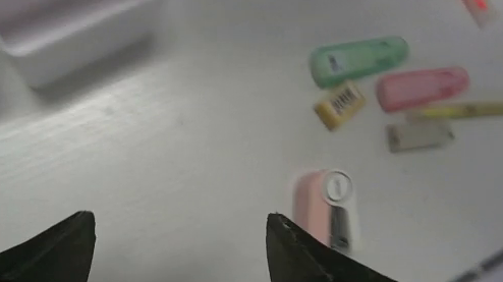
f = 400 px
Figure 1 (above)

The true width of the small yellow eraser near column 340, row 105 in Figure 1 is 2.3cm.
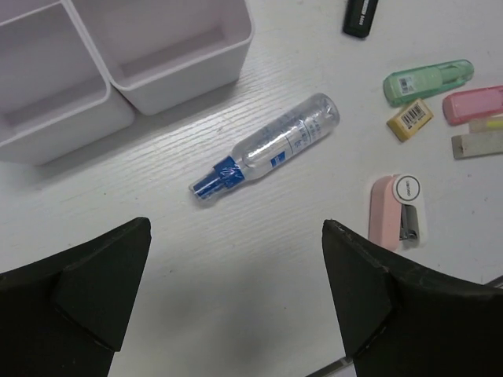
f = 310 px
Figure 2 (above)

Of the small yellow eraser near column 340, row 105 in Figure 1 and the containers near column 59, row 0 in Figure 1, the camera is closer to the containers.
